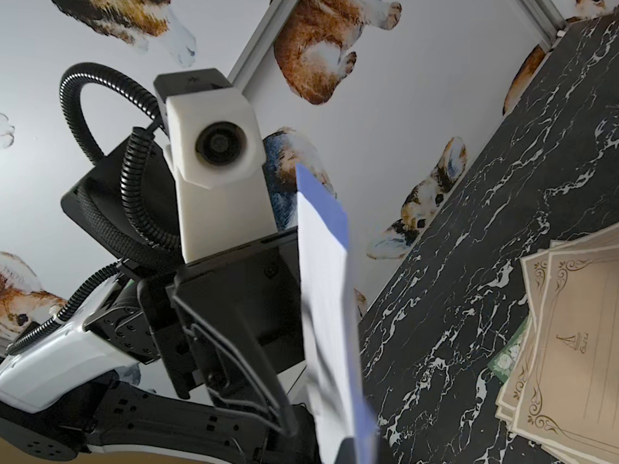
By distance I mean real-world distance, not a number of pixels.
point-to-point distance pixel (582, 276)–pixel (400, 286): 360 millimeters
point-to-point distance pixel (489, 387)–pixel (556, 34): 631 millimeters
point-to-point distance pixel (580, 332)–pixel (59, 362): 455 millimeters
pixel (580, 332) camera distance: 303 millimeters
